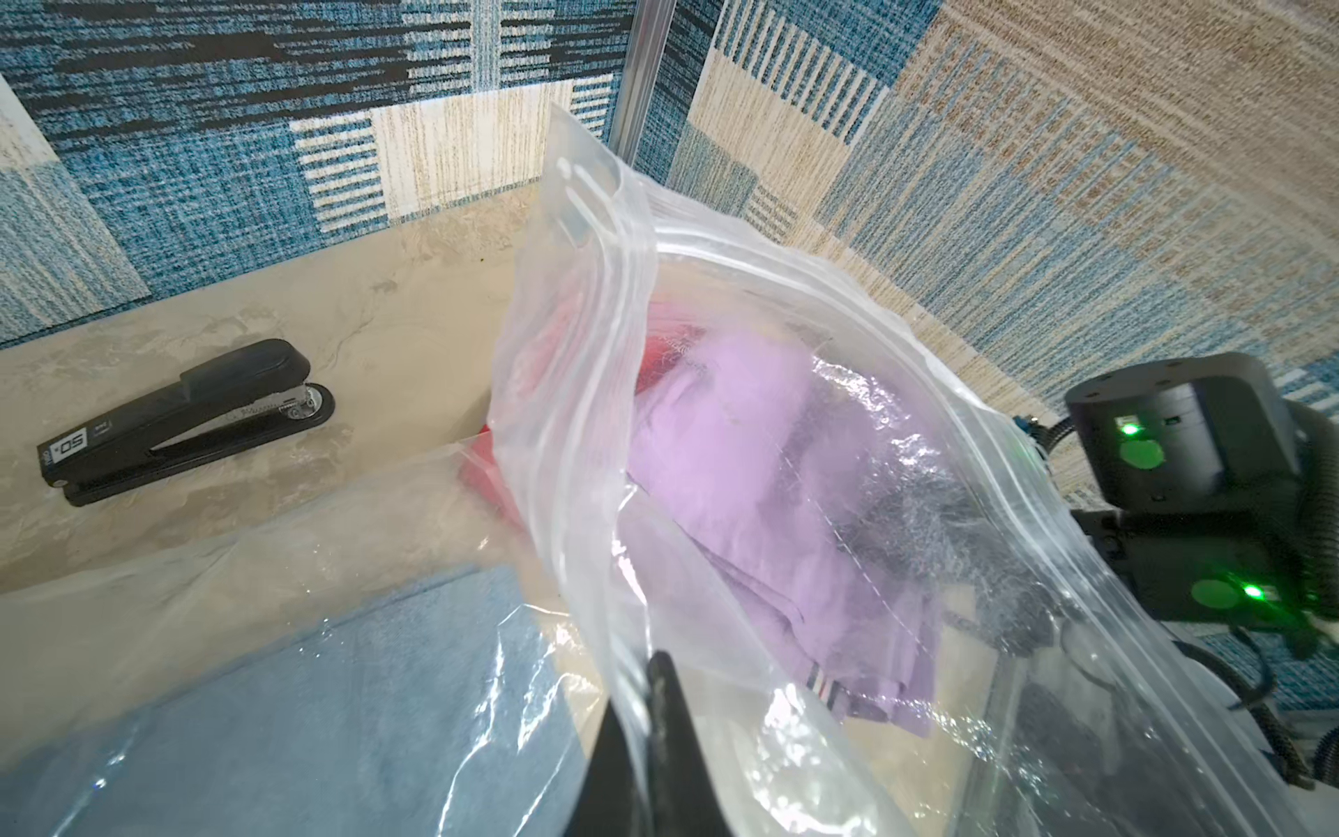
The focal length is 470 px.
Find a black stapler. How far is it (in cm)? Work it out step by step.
Location: (182, 421)
Opposite edges: (169, 384), (197, 466)
Apparent size = √((197 − 169)² + (466 − 384)²) = 87 px
True size ≈ 6.0 cm
Distance = focal length × true size ÷ apparent size = 470 × 6.0 ÷ 87 = 32.4 cm
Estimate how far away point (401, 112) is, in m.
0.458
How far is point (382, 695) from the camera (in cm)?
26.3
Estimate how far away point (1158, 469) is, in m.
0.196
